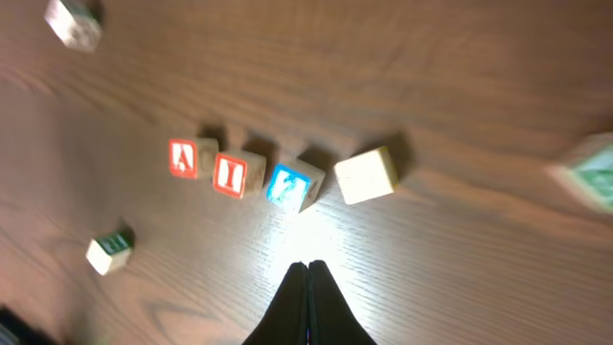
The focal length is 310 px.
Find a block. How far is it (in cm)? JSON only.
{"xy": [367, 176], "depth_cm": 20.1}
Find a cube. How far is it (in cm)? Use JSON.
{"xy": [297, 180], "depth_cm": 22.3}
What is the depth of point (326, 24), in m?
0.228
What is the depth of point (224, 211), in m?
0.295
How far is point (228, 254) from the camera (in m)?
0.300
